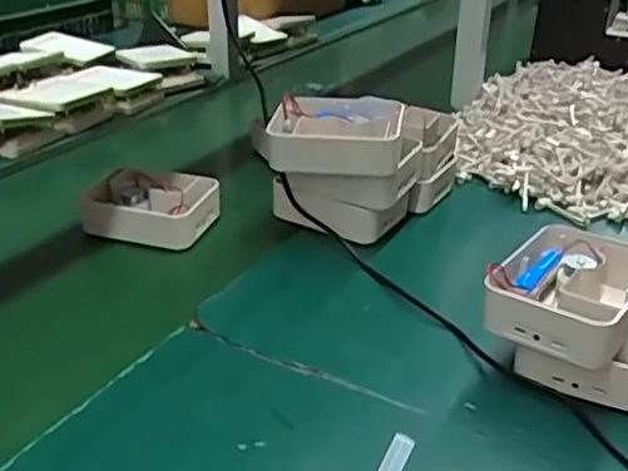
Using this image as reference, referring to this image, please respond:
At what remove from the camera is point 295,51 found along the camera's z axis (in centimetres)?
149.6

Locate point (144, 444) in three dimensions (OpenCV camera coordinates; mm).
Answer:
(-115, 142, 502)

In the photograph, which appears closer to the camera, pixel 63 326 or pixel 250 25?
pixel 63 326

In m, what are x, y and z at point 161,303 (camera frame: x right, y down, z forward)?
(-0.154, 0.069, 0.741)

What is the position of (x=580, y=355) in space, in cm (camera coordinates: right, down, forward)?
(18.5, 8.3, 50.4)

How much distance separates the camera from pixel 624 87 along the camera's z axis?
1177 millimetres

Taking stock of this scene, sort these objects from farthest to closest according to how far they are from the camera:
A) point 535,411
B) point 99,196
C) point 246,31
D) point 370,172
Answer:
point 246,31, point 99,196, point 370,172, point 535,411

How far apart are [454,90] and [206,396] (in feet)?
2.371

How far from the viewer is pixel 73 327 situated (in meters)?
0.761

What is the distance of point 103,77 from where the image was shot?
1.148 m

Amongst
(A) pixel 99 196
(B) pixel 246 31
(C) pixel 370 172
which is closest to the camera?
(C) pixel 370 172

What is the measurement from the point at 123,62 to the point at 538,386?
94.5cm

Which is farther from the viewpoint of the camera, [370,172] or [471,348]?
[370,172]

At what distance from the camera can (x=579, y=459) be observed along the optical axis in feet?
1.614

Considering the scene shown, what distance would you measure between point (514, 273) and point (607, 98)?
68.0 centimetres

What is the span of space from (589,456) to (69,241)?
546 mm

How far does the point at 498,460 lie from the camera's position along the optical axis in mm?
503

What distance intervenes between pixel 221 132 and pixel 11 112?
1.296 ft

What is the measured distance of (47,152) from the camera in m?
0.966

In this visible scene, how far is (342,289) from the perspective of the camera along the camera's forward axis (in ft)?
2.245

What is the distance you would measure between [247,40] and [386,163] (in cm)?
80.8

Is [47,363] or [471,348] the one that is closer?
[471,348]

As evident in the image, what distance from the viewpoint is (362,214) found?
73.3 cm
